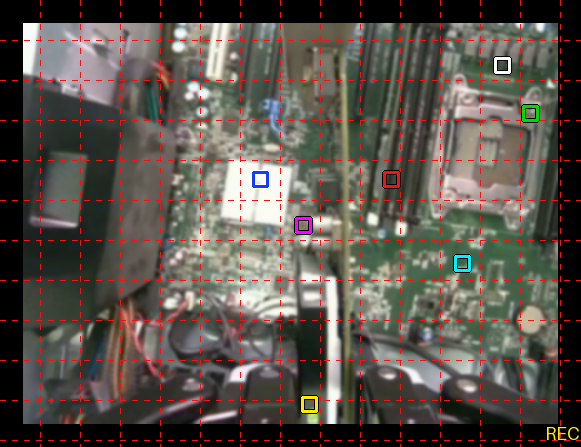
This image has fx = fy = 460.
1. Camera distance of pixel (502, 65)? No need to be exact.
~31 cm
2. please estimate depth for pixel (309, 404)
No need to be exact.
~13 cm
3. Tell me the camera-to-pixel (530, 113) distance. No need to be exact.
~31 cm
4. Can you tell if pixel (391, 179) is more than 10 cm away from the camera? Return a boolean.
true
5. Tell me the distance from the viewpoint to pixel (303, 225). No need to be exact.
~32 cm
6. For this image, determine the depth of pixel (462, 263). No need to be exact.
~33 cm
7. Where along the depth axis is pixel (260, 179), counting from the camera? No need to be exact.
~31 cm
